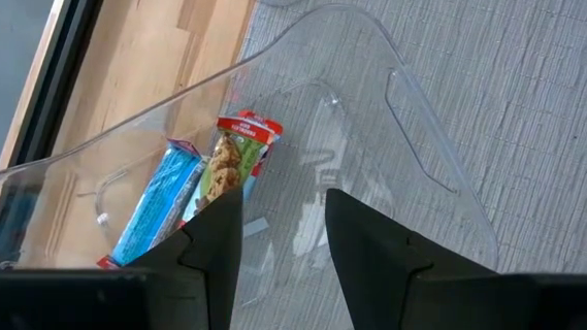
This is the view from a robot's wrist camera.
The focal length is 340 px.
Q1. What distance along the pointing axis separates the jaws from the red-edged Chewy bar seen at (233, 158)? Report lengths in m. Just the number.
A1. 0.130

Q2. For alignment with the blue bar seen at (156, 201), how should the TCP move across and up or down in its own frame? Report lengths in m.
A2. 0.089 left, then 0.070 down

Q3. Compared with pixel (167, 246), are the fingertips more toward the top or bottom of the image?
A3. top

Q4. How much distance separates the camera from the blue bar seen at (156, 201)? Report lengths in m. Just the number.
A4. 0.253

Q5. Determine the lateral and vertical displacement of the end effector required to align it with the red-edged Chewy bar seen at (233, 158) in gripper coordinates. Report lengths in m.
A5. 0.029 left, then 0.035 down

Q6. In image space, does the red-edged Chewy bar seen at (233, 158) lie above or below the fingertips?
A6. above

